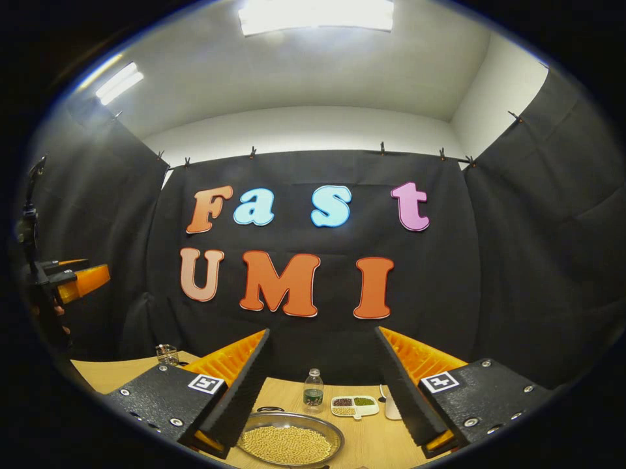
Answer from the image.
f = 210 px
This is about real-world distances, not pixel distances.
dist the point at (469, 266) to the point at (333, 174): 70cm
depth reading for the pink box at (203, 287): no pink box in this image
